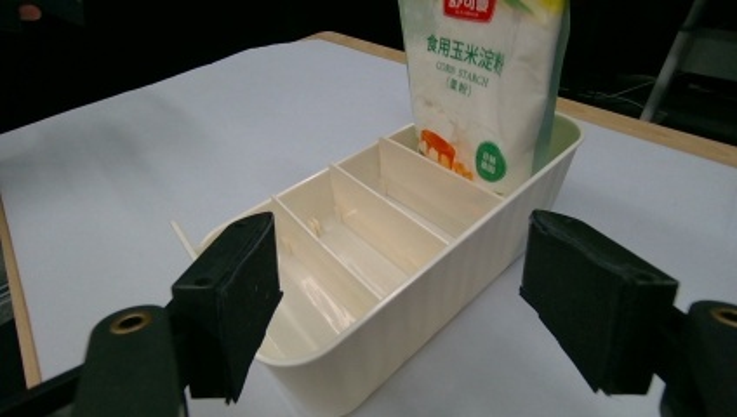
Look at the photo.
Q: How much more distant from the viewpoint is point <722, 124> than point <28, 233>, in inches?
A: 45.8
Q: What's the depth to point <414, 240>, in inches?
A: 9.4
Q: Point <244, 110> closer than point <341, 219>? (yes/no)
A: no
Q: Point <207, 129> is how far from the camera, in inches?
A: 18.3
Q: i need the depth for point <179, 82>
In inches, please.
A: 22.6
